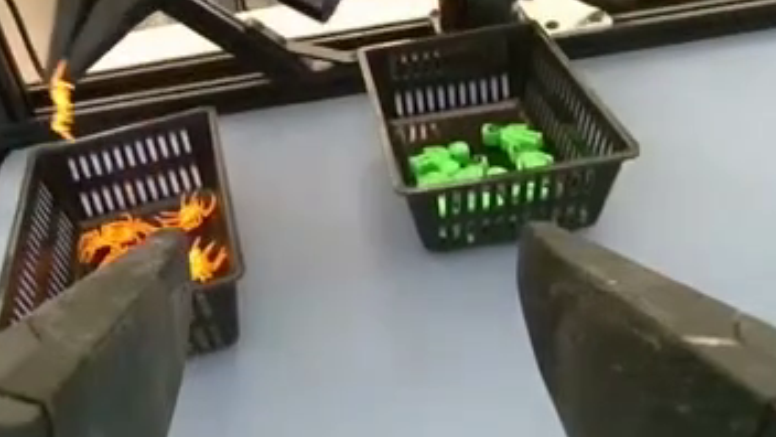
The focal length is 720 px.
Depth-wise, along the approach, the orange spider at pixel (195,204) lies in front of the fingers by 0.291 m.
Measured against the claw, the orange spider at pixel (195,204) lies left.
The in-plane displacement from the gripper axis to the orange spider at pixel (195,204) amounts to 0.064 m to the left and 0.128 m down.
